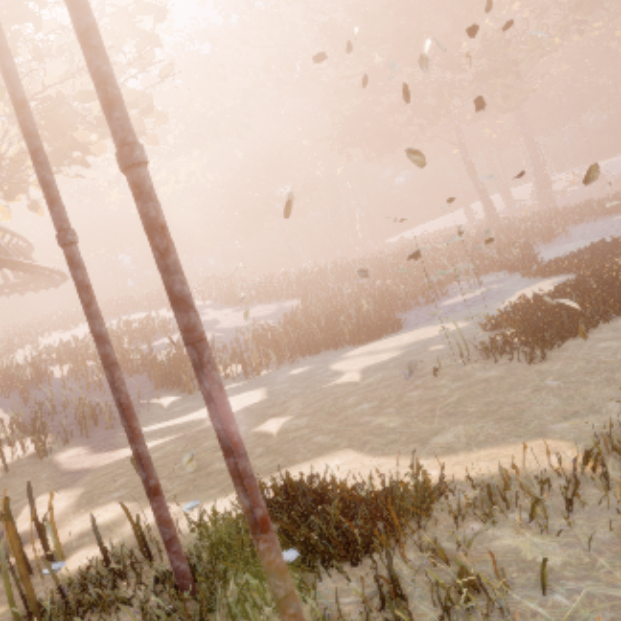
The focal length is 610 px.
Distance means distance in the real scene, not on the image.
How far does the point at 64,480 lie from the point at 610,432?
36.2ft

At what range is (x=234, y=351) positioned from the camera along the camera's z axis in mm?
22183

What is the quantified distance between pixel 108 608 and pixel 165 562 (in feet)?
4.78

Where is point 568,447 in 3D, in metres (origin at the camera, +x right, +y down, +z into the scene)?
(2.86, 1.57, 7.76)

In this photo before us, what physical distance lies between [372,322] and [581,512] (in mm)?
16330

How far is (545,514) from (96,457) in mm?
11621

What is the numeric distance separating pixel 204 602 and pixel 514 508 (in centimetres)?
307

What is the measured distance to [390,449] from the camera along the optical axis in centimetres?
912

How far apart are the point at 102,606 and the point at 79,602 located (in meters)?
0.31

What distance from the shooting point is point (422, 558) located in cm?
561

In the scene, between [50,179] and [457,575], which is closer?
[457,575]

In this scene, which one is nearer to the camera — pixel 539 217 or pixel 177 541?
pixel 177 541

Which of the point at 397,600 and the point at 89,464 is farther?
the point at 89,464

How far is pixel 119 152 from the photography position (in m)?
3.92

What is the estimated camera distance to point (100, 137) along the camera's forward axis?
18.5 meters

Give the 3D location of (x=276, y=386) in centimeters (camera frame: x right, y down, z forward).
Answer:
(-110, 213, 1743)

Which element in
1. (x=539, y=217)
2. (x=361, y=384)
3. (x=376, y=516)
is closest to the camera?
(x=376, y=516)

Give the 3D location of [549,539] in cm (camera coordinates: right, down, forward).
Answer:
(192, 192, 563)

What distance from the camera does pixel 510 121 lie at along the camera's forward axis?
79227 millimetres

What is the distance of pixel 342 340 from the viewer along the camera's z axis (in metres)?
22.0

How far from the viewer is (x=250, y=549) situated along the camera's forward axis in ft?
19.2

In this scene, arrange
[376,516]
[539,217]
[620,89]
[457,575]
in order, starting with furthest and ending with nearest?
[620,89], [539,217], [376,516], [457,575]

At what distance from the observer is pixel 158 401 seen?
19.6 meters
